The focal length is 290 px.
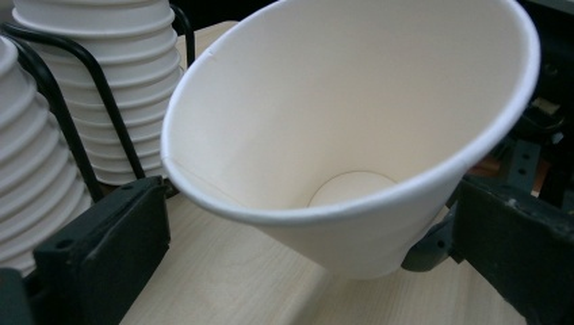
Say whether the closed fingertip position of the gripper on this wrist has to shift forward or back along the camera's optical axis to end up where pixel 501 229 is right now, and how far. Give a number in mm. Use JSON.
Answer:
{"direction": "back", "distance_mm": 45}

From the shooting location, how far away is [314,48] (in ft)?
0.393

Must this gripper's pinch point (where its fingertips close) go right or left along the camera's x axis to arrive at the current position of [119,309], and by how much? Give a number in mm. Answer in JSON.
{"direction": "left", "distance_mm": 48}

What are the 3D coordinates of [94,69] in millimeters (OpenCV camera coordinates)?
(-104, -50, 158)

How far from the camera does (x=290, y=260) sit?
207 millimetres

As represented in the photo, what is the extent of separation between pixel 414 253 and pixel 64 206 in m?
0.176

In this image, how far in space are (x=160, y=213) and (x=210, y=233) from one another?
14.2cm

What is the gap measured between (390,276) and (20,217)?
217 mm

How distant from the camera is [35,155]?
13.4 centimetres

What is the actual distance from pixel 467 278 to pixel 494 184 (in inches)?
7.07

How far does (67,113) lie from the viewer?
0.147 metres

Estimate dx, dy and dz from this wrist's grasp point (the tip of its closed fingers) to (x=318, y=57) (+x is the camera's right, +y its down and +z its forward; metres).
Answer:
(0.003, -0.050, 0.009)

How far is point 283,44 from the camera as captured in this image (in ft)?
0.387

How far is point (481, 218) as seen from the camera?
0.237 ft

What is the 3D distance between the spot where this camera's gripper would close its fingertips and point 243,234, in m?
0.124

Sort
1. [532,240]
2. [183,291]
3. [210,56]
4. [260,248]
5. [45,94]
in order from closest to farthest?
[532,240], [210,56], [45,94], [183,291], [260,248]

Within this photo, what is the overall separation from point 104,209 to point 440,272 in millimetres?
224

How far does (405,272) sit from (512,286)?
0.158m

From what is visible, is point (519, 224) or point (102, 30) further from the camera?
point (102, 30)

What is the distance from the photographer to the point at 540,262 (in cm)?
6.0

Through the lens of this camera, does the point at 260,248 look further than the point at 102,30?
Yes

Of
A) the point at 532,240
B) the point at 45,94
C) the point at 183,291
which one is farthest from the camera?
the point at 183,291

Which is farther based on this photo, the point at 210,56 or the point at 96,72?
the point at 96,72

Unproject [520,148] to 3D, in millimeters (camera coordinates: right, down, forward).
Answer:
(129, -7, 160)

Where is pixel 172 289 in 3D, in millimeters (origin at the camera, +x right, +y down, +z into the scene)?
(-71, 80, 183)

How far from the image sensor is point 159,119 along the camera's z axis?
0.668 ft

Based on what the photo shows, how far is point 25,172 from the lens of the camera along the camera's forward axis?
12.8 cm
